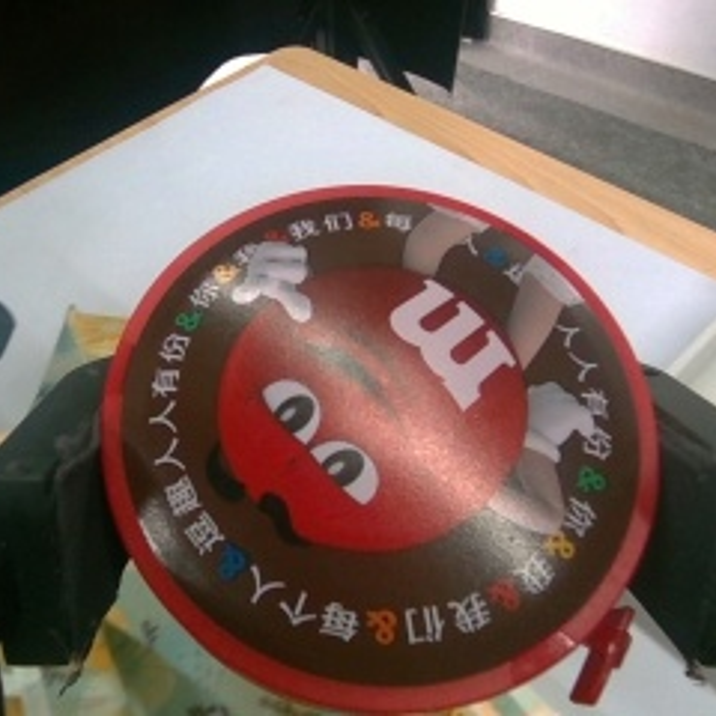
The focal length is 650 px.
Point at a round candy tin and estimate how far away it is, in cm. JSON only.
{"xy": [380, 425], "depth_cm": 7.8}
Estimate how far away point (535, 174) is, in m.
0.449
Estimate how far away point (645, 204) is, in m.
0.425
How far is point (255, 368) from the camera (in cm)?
8.1
